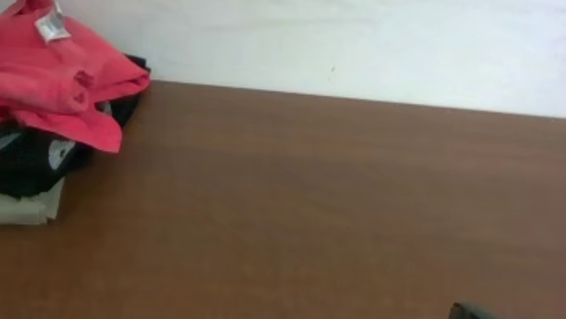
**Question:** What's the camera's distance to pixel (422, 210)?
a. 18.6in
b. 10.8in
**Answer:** a.

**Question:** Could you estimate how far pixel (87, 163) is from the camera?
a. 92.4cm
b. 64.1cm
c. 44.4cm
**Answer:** c.

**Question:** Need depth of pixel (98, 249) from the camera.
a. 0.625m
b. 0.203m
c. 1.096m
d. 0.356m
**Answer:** d.

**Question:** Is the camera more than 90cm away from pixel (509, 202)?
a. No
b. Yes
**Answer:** a.

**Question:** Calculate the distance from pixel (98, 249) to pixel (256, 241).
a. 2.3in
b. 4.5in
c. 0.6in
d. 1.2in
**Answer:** b.

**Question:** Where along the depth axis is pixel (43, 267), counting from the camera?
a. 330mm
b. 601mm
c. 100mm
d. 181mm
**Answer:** a.

